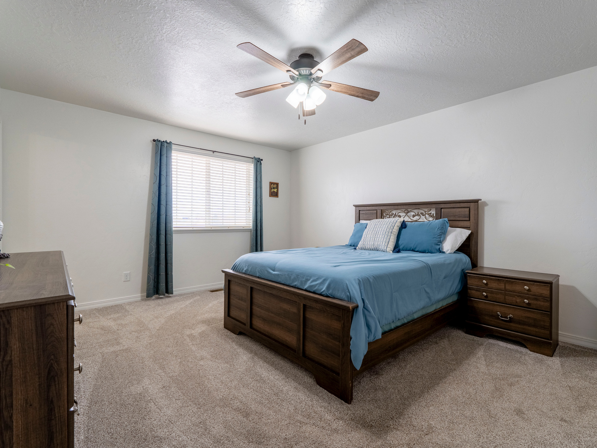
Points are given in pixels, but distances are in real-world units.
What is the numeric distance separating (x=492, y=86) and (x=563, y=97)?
58 centimetres

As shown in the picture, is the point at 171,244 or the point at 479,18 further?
the point at 171,244

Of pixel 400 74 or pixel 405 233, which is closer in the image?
pixel 400 74

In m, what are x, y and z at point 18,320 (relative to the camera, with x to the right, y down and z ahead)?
(-0.80, 0.28, 0.86)

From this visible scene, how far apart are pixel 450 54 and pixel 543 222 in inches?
70.4

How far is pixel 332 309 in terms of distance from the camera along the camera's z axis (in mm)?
1844

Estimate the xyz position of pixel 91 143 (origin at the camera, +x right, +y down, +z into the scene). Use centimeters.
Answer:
(-251, -97, 362)

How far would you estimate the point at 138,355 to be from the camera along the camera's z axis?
2.35 m

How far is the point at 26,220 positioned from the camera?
325 cm

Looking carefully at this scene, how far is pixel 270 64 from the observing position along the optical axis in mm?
2148

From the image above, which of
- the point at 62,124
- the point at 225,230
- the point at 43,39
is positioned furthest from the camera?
the point at 225,230

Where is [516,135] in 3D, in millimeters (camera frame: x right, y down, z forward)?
(2193, -889, 2895)

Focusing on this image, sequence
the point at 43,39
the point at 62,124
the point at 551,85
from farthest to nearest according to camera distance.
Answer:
the point at 62,124, the point at 551,85, the point at 43,39

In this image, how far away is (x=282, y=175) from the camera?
552cm

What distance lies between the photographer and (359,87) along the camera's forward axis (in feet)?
8.62

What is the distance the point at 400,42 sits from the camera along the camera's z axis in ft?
7.15

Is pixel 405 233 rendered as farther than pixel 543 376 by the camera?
Yes

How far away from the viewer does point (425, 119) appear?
11.9 ft

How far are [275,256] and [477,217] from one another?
7.33ft

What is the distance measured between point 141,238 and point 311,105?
293 centimetres

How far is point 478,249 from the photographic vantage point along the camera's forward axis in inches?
124

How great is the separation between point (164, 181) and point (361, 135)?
290 centimetres

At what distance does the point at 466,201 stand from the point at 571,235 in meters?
0.93
